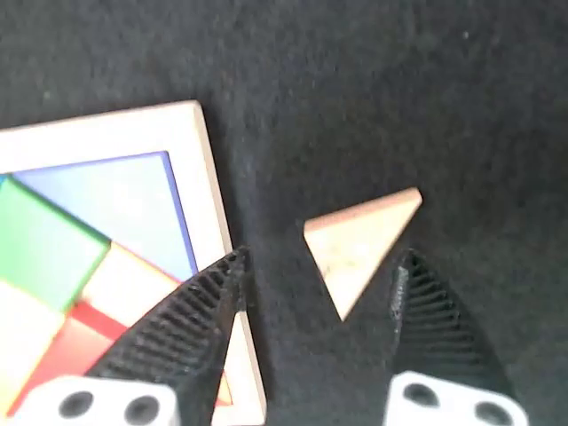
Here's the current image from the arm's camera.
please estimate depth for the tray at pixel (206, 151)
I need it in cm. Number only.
11.3
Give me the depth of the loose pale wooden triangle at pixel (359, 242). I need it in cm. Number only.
12.2
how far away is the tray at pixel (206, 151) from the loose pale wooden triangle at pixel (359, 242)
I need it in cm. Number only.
5.3
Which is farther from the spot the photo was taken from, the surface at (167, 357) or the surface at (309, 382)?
surface at (309, 382)
